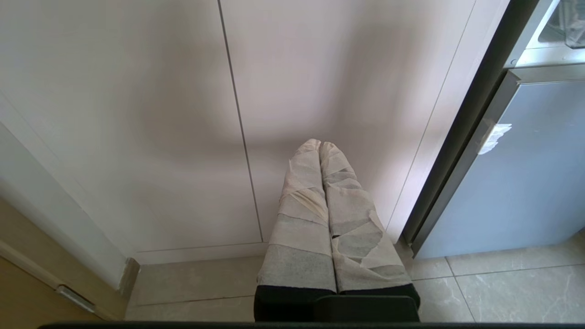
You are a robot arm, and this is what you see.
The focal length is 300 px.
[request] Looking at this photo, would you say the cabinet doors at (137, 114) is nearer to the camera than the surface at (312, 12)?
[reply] No.
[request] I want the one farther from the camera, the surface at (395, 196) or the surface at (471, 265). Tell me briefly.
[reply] I think the surface at (471, 265).
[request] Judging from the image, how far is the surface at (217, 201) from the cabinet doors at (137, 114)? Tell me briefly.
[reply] About 35.4 centimeters apart.
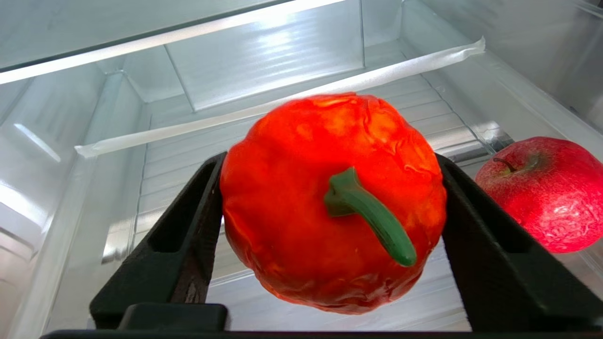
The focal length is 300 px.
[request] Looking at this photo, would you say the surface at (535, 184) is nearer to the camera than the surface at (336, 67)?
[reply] Yes.
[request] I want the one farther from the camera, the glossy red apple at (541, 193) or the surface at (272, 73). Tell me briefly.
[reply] I think the surface at (272, 73).
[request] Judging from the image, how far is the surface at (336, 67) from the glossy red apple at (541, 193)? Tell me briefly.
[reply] About 31.3 centimeters apart.
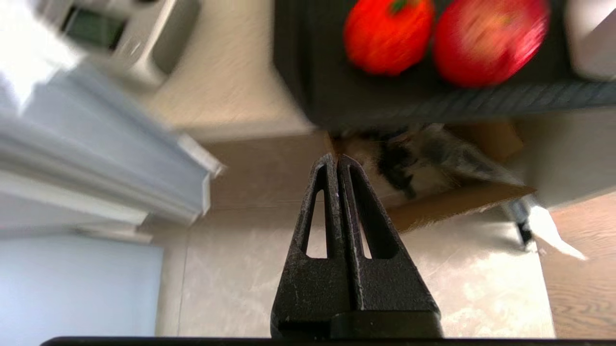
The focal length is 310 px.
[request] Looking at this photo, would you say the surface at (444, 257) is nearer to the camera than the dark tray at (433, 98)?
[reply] No.
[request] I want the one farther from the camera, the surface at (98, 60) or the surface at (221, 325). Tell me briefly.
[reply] I think the surface at (221, 325).
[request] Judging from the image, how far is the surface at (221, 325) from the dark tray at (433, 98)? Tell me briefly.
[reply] About 109.6 centimeters apart.
